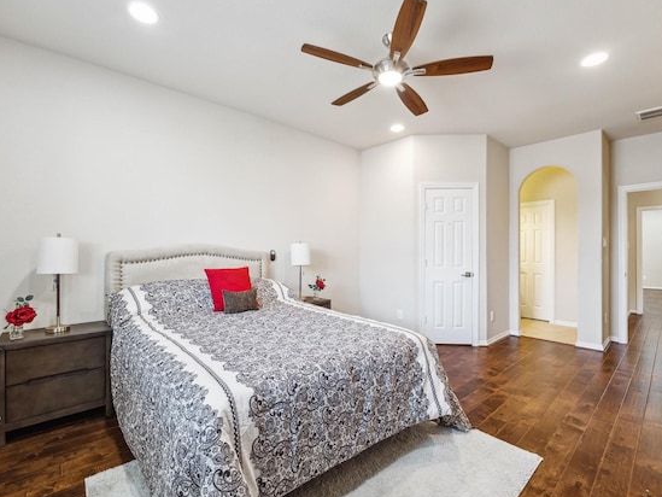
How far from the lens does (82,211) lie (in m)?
2.71

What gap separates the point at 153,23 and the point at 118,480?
9.45ft

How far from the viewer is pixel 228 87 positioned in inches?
125

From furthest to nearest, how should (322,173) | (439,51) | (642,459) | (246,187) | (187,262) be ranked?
(322,173) → (246,187) → (187,262) → (439,51) → (642,459)

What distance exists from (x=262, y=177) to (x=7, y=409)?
2.90 m

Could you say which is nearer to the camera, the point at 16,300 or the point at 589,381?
the point at 16,300

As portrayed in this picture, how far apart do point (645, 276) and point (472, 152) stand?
31.0 ft

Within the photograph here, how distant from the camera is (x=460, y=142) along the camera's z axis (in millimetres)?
4440

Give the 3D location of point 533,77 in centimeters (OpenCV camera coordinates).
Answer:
(179, -151, 299)

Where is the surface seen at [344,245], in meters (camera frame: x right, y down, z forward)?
(0.18, -0.04, 4.88)

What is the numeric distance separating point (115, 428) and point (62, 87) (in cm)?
268

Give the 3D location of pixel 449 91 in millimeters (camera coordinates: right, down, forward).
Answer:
(1127, -1510, 3215)

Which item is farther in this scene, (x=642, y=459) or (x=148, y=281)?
(x=148, y=281)

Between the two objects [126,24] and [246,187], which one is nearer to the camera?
[126,24]

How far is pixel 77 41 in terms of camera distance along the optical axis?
2.48 metres

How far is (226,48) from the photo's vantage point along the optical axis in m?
2.56

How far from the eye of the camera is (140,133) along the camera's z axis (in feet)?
9.94

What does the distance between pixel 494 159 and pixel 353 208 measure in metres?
2.05

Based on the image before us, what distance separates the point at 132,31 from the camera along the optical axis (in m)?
2.37

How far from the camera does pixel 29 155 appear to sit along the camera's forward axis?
2.48 metres

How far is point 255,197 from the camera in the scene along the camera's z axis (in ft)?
12.6

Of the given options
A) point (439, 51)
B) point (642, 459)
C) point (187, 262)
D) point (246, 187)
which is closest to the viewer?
point (642, 459)

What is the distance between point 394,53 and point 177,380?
2.22m
